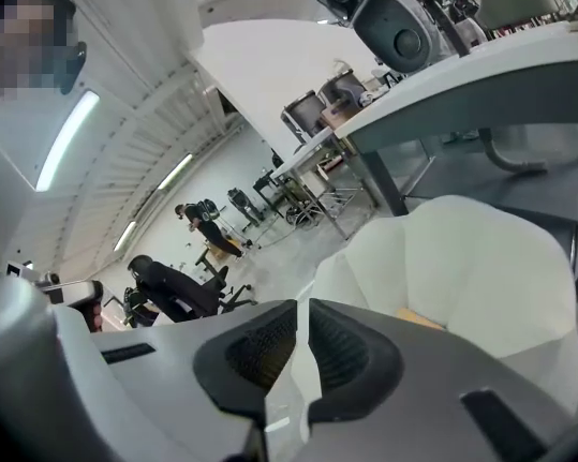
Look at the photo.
Give me the direct distance from pixel (432,227) to the point seen at (420,319).
0.277 m.

Work out how far the point seen at (420,319) is from the camera's viewpoint.
0.357 m.

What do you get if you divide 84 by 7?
Dividing 84 by 7 gives 12.

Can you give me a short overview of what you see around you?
I'm looking out over a pair of dark gripper fingers into a bright, white-walled workspace with long ceiling lights, and the view is tilted. A table with a pale top is at the upper right, with a pale, open, liner-like container below it. Farther back there are a dark office chair, a person in dark clothes and various pieces of equipment.

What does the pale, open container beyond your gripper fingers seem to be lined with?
Thin white plastic, it seems

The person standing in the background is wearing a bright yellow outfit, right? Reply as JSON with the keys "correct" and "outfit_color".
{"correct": false, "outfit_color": "dark"}

